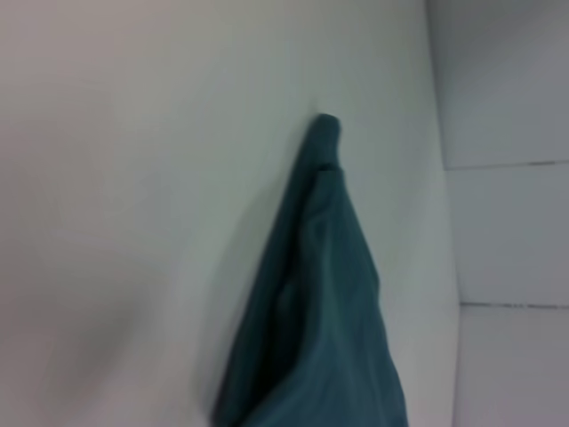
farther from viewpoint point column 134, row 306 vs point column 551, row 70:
point column 551, row 70
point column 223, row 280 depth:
23.7 cm
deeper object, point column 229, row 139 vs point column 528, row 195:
point column 528, row 195
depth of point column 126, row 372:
17.8 cm
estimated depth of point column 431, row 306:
81.8 cm
